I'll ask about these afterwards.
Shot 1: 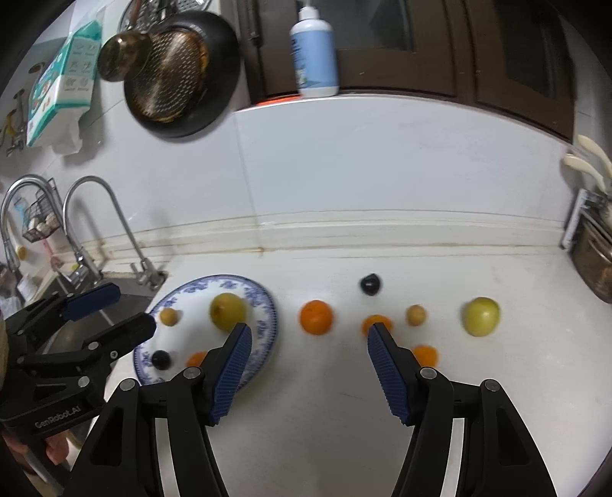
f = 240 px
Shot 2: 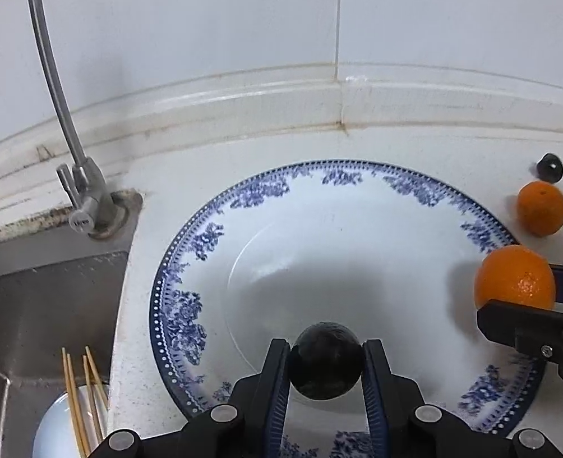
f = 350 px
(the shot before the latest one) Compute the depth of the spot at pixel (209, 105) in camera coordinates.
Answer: 25.6 cm or so.
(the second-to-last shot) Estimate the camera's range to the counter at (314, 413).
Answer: Around 19.8 cm.
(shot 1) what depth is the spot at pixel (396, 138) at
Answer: 29.2 cm from the camera.
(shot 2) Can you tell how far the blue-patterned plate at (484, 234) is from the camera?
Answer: It's roughly 19.3 cm from the lens.
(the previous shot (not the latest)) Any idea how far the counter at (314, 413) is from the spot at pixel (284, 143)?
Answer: About 34.7 cm apart.
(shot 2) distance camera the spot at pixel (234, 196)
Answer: It's 23.3 cm away.
